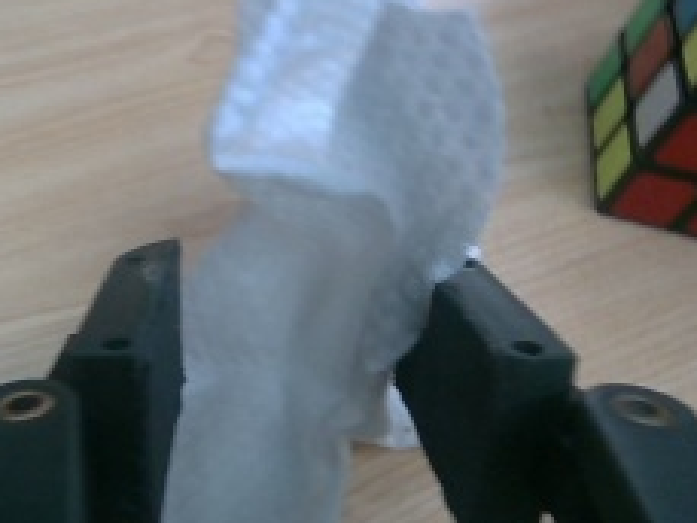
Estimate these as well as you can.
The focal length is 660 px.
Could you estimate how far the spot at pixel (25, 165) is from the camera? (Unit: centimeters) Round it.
15 cm

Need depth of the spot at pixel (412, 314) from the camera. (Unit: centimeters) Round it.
9 cm

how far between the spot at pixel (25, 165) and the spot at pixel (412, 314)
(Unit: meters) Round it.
0.11 m

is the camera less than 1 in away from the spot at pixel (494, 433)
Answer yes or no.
No

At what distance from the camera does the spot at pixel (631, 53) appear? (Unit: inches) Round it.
7 in

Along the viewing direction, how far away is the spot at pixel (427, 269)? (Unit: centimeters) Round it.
9 cm

